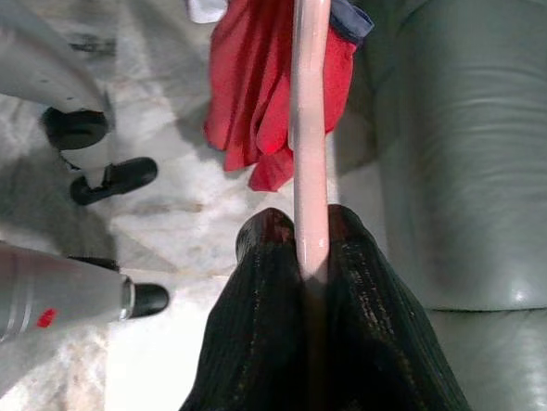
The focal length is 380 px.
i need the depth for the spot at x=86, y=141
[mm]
506
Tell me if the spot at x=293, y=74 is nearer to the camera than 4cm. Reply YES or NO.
NO
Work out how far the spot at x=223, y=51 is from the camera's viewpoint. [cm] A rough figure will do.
41
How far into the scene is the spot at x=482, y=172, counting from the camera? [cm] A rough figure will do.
55
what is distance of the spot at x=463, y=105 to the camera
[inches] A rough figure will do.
23
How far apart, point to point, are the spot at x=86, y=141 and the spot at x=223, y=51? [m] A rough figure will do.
0.24
